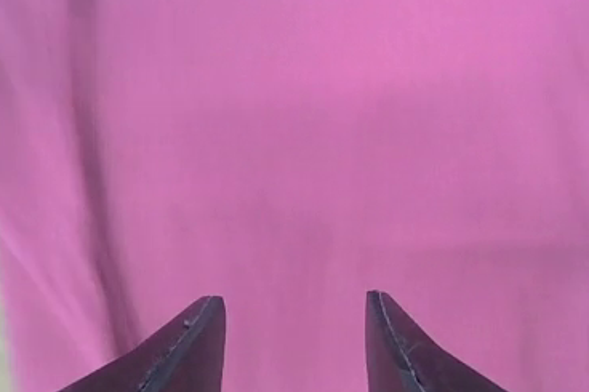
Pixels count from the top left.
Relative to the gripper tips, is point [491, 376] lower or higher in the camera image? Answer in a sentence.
Point [491, 376] is lower in the camera image.
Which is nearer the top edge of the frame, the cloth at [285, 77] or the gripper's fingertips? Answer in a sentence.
The cloth at [285, 77] is nearer the top of the frame than the gripper's fingertips.
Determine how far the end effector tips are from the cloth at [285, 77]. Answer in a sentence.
The cloth at [285, 77] lies roughly 11.6 centimetres from the fingertips.
